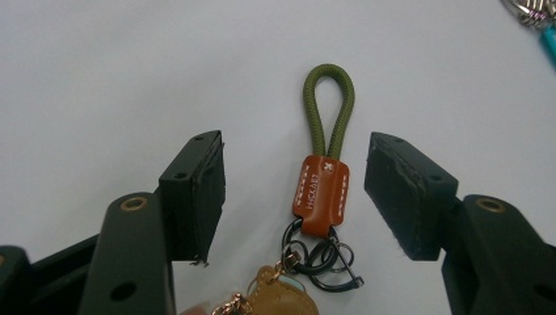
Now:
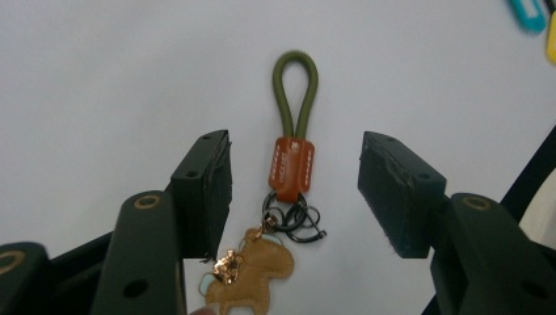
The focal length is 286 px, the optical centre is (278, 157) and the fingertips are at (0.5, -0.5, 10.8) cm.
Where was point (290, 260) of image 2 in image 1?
[314, 313]
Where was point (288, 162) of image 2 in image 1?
[319, 185]
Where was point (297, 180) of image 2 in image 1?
[328, 209]
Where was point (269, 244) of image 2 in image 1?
[288, 290]
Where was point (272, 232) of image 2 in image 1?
[292, 274]
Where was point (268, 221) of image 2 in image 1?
[288, 258]
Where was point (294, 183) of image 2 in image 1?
[324, 211]
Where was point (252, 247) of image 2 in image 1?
[265, 292]
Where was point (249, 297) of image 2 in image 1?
out of view
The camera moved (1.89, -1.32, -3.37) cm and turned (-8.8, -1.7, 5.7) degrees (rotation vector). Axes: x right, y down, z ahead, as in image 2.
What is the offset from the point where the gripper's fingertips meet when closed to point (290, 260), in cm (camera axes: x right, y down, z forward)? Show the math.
In image 1: (314, 313)
Lens distortion: small
With the camera's turn undone = (314, 313) rotated by (8.8, 1.7, -5.7) degrees = (332, 256)
Parallax in x = 332 - 290 = 42 px
Pixels from centre = 332 - 278 = 54 px
Depth = (focal length * move right - pixels from centre * move ahead) / parallax = (286 * 1.89 - 54 * (-3.37)) / 42 = (540.54 - (-181.98)) / 42 = 722.52 / 42 = 17.2 cm
Right of the camera = (x - centre x) * depth / focal length = (290 - 278) * 17.2 / 286 = 0.7 cm
Down from the camera = (y - centre y) * depth / focal length = (260 - 157) * 17.2 / 286 = 6.2 cm
From the fingertips = (right, down, depth) - fingertips = (0.7, 6.2, 17.2) - (0.5, -0.5, 10.8) = (0.2, 6.7, 6.4) cm
Between the fingers? no
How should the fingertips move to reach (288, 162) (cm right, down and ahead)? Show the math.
In image 1: (319, 185)
Lens distortion: small
With the camera's turn undone = (319, 185) rotated by (8.8, 1.7, -5.7) degrees = (328, 136)
Parallax in x = 328 - 288 = 40 px
Pixels from centre = 328 - 278 = 50 px
Depth = (focal length * move right - pixels from centre * move ahead) / parallax = (286 * 1.89 - 50 * (-3.37)) / 40 = (540.54 - (-168.5)) / 40 = 709.04 / 40 = 17.7 cm
Right of the camera = (x - centre x) * depth / focal length = (288 - 278) * 17.7 / 286 = 0.6 cm
Down from the camera = (y - centre y) * depth / focal length = (162 - 157) * 17.7 / 286 = 0.3 cm
From the fingertips = (right, down, depth) - fingertips = (0.6, 0.3, 17.7) - (0.5, -0.5, 10.8) = (0.1, 0.8, 6.9) cm
Between the fingers? no
